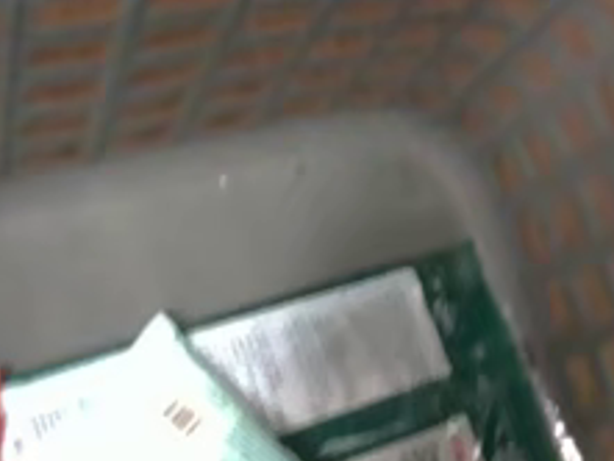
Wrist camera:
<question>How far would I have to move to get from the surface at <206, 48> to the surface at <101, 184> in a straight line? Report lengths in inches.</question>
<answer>They're about 3 in apart.</answer>
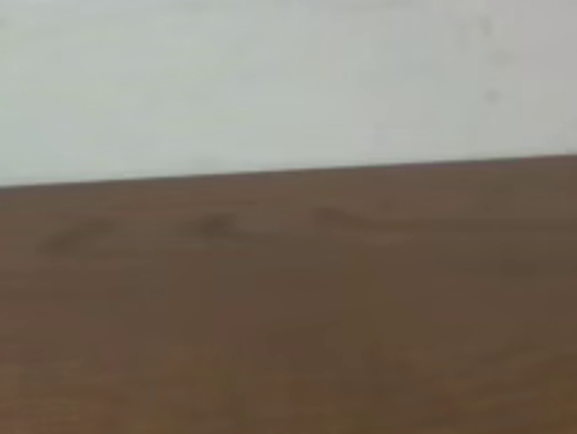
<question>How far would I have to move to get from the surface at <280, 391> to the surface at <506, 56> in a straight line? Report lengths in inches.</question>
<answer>They're about 12 in apart.</answer>
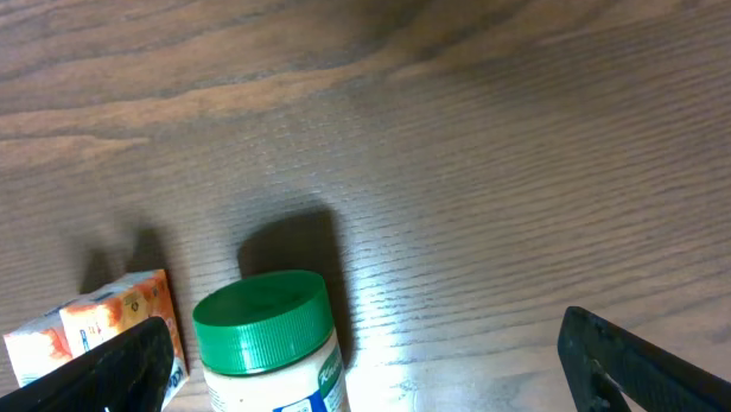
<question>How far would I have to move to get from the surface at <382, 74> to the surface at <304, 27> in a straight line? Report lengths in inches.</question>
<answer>They're about 2 in apart.</answer>
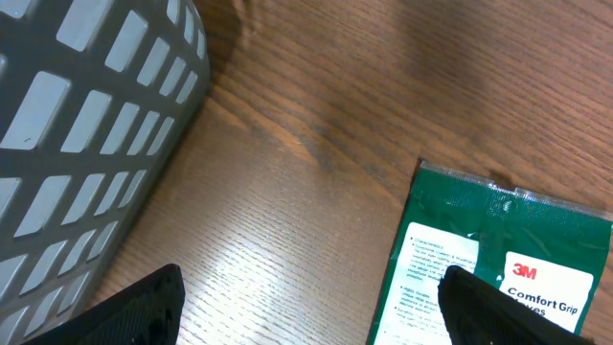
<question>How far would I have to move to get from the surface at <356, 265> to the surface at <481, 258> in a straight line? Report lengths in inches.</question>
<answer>They're about 3 in apart.</answer>
